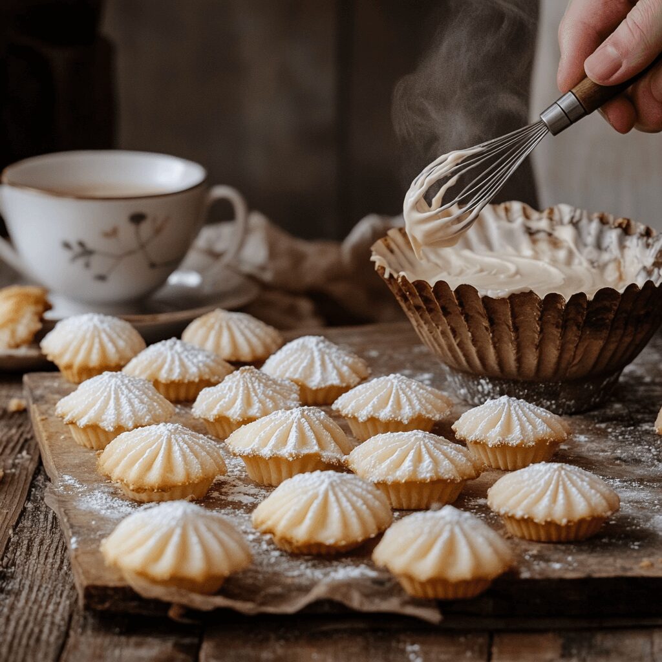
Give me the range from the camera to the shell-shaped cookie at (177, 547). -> 606 millimeters
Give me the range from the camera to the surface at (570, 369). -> 764 millimeters
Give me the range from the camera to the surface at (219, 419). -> 749 millimeters
